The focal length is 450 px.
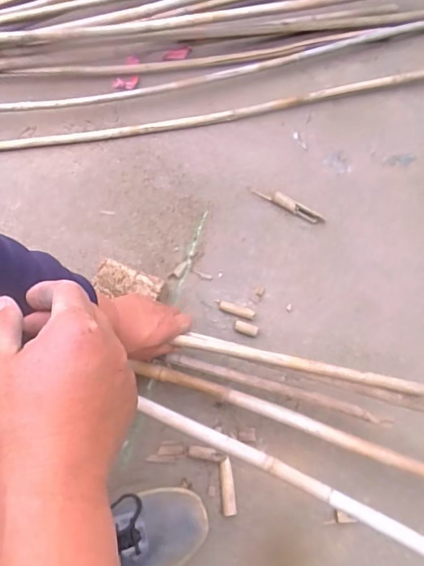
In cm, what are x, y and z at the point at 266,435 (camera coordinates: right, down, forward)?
(8.2, 23.0, 68.6)

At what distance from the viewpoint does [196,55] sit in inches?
37.45

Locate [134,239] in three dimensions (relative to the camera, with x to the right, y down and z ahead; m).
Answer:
(-0.137, -0.077, 0.808)

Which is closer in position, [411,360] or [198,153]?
[411,360]

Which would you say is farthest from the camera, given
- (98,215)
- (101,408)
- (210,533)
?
(98,215)

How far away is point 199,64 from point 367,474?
0.82 meters

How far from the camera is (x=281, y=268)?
773 millimetres

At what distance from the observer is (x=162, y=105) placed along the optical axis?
0.89m

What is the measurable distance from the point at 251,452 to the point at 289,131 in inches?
23.02

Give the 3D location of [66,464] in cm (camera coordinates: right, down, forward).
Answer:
(-7.1, 8.8, 22.1)

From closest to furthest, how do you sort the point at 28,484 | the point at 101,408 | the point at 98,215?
the point at 28,484, the point at 101,408, the point at 98,215

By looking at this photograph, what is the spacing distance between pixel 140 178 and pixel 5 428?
68.8 centimetres

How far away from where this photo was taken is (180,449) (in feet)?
2.22

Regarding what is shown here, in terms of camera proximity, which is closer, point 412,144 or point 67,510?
point 67,510

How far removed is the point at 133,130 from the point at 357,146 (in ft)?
1.40

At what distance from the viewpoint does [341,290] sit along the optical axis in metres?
0.76

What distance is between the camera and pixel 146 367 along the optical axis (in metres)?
0.66

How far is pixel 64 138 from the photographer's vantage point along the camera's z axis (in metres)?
0.89

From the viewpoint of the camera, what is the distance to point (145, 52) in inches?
36.22

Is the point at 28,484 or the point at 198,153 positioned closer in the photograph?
the point at 28,484

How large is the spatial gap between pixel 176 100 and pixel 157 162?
13.6 centimetres

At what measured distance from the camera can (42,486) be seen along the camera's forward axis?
0.21 m

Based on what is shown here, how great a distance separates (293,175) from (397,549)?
0.60 meters
